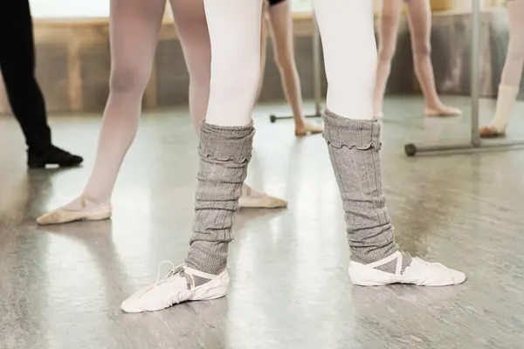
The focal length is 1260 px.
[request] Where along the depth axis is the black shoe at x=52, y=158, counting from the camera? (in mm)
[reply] 4970
